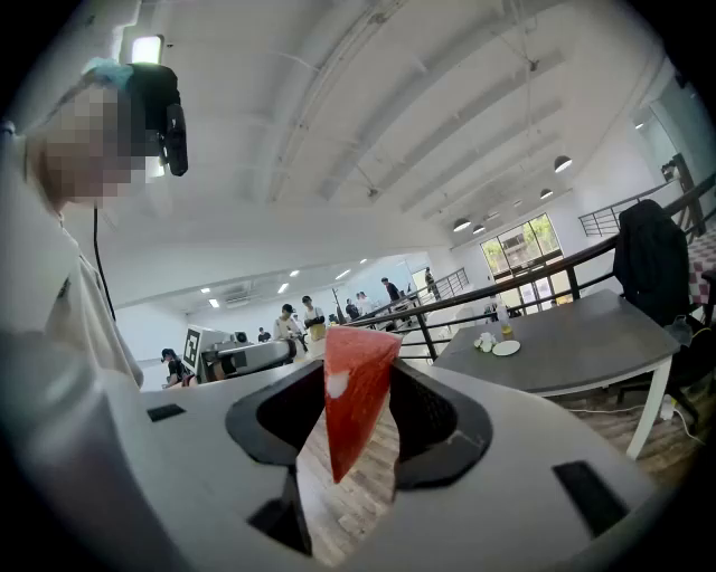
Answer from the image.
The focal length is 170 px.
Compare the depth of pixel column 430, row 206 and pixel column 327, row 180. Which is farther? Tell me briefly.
pixel column 430, row 206
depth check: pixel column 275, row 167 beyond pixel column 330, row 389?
Yes.
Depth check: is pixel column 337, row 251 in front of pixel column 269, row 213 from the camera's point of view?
No.
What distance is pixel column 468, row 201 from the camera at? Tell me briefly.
About 5.21 meters from the camera.
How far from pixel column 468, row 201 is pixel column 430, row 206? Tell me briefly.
Best guess: 1.67 meters.
